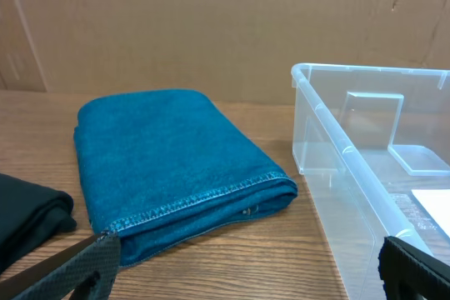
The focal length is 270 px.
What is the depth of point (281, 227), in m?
0.309
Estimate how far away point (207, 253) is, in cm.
27.5
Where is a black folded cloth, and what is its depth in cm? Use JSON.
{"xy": [18, 221], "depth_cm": 24.4}
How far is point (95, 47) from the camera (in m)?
0.545
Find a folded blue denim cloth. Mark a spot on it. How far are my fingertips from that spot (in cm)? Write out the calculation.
Where the fingertips would meet: at (246, 246), depth ≈ 9.5 cm
Folded blue denim cloth: at (168, 162), depth ≈ 30.9 cm
Forward = object depth − fingertip depth = 30.9 − 9.5 = 21.4 cm
Right of the fingertips ≈ -9.0 cm
Down from the fingertips ≈ -2.0 cm
Distance = √(forward² + right² + down²) = √(21.4² + (-9.0)² + (-2.0)²) = 23.3 cm
